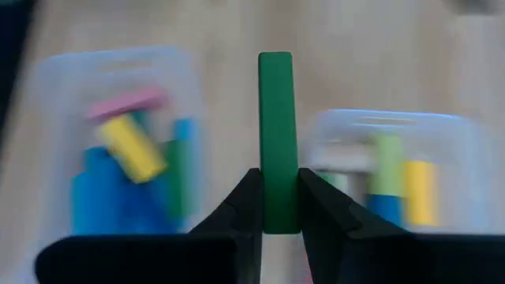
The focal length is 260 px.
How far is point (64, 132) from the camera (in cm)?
29.5
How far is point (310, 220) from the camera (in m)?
0.083
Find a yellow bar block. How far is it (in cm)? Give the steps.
Pixel: (132, 148)
Edges: (111, 119), (153, 177)
Apparent size = √((153 − 111)² + (177 − 119)²) = 72 px
Real size ≈ 7.3 cm
Depth = focal length × real size / apparent size = 260 × 7.3 / 72 = 26.4 cm
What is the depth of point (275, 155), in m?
0.101
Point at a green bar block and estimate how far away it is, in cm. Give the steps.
Pixel: (278, 121)
Edges: (276, 52), (281, 232)
Apparent size = √((281 − 276)² + (232 − 52)²) = 180 px
Real size ≈ 7.5 cm
Depth = focal length × real size / apparent size = 260 × 7.5 / 180 = 10.8 cm
